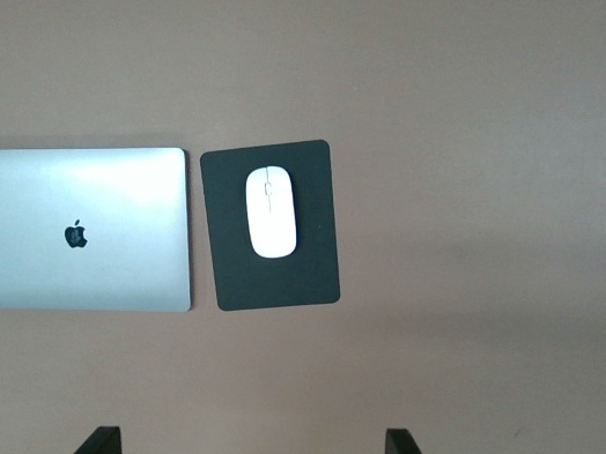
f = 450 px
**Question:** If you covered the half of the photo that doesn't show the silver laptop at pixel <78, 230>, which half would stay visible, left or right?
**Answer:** left

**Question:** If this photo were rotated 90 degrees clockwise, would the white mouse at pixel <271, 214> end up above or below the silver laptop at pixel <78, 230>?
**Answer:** below

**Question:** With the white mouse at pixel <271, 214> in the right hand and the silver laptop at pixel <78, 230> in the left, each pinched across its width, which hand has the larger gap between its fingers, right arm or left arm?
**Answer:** left arm

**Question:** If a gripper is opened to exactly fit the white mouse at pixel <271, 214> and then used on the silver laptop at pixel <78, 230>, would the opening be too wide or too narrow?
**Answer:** too narrow

